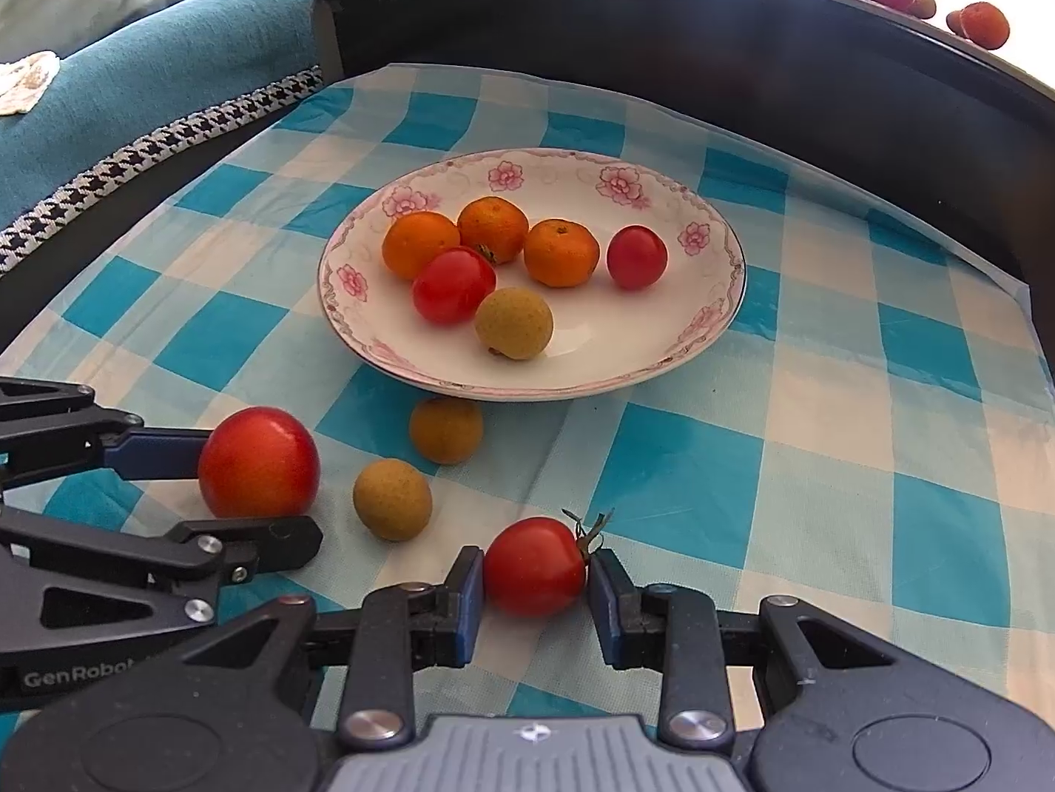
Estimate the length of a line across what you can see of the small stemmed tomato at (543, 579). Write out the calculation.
Physical span ≈ 2.7 cm
Edge pixels: (541, 617), (548, 516)
Apparent span = √((548 - 541)² + (617 - 516)²) = 101 px
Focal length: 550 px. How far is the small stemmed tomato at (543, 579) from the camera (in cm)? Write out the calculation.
Depth = focal length × physical span / apparent span = 550 × 2.7 / 101 = 14.7 cm
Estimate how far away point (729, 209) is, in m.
0.294
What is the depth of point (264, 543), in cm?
14.9
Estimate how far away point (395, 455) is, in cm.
20.2
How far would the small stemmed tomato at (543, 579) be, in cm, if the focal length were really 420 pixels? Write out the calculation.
Depth = focal length × physical span / apparent span = 420 × 2.7 / 101 = 11.2 cm
